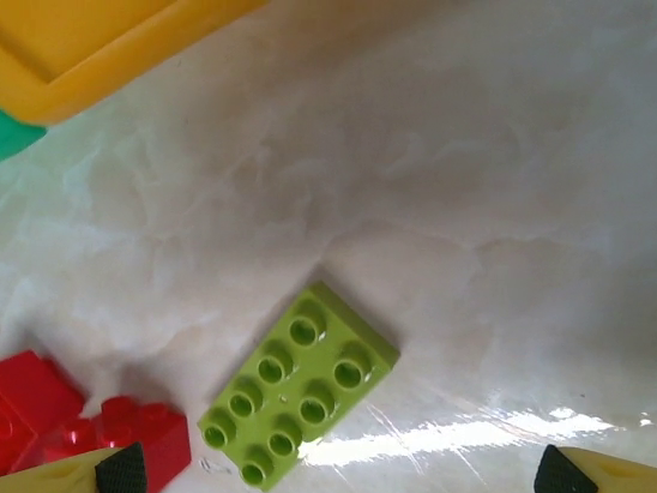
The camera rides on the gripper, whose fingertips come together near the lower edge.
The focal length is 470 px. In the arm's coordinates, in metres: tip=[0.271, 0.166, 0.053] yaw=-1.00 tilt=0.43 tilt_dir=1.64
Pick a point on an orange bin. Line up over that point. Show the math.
Orange bin: pixel (43, 59)
Where the gripper would land: (395, 381)
Offset right in the image: about -0.068 m
Offset up in the image: about 0.081 m
Image right, in the arm's axes = (cos(yaw), sin(yaw)) = (cos(-1.00), sin(-1.00)) = (0.540, -0.841)
Image up, in the arm's axes = (-sin(yaw), cos(yaw)) = (0.841, 0.540)
Move = offset right * image right + offset up * image up = -0.068 * (0.540, -0.841) + 0.081 * (0.841, 0.540) = (0.031, 0.101) m
New position = tip + move = (0.271, 0.166) + (0.031, 0.101) = (0.302, 0.267) m
Distance to move = sqrt(0.031^2 + 0.101^2) = 0.106 m
Lined up before moving (within 0.02 m)? 0.106 >= 0.02, so no
